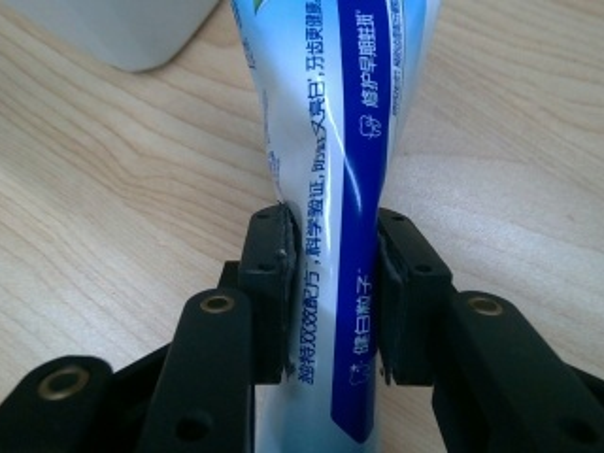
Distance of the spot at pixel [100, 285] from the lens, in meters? ~0.145m
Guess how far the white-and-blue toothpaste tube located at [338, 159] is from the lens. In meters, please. ~0.081m
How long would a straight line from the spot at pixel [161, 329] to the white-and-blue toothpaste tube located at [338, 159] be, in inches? ~3.8in
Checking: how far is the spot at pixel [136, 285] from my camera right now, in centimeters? ~14.5cm
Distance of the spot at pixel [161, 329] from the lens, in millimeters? ~141mm
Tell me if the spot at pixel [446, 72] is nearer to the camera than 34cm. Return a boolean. true
